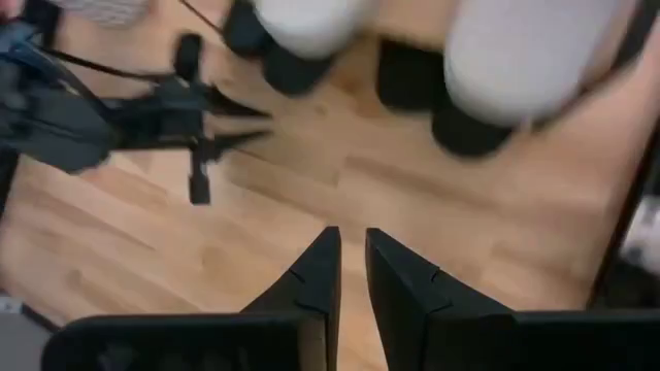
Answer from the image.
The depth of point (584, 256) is 34 cm.
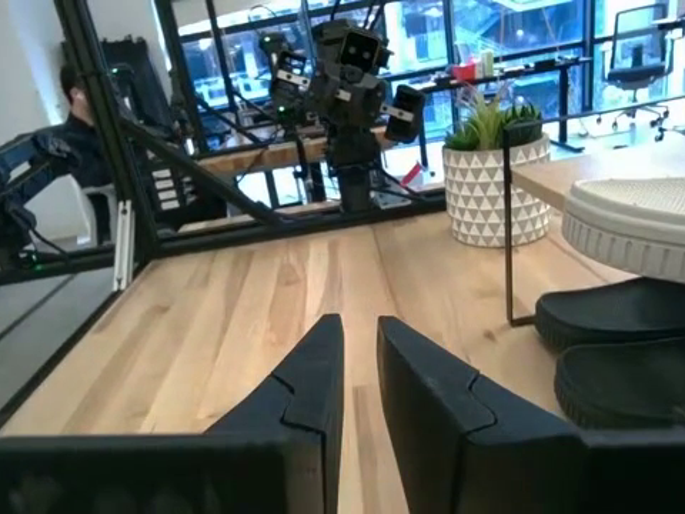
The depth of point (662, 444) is 4 cm.
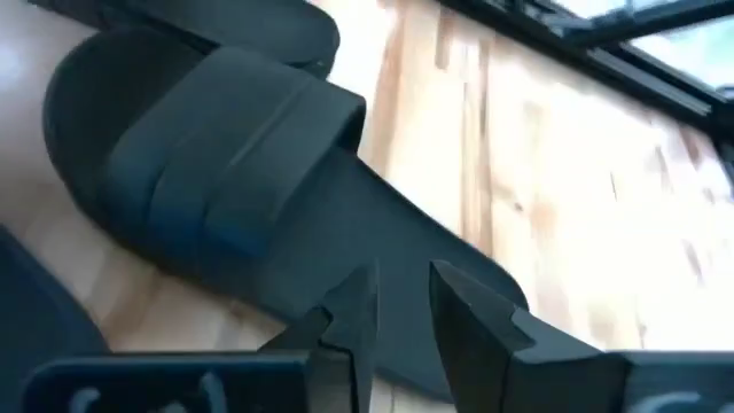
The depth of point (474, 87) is 31 cm.
